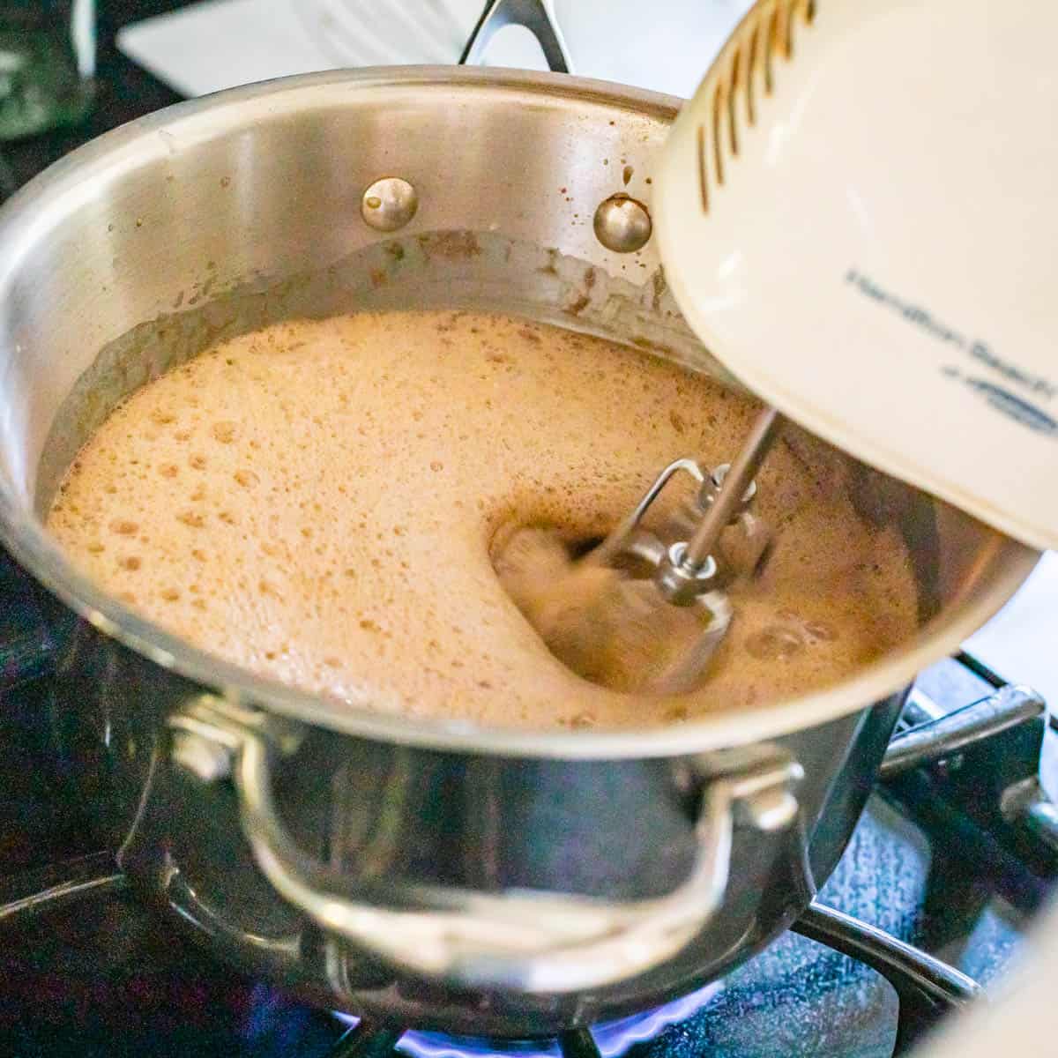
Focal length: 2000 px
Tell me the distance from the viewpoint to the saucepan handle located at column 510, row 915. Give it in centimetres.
about 37.0 centimetres
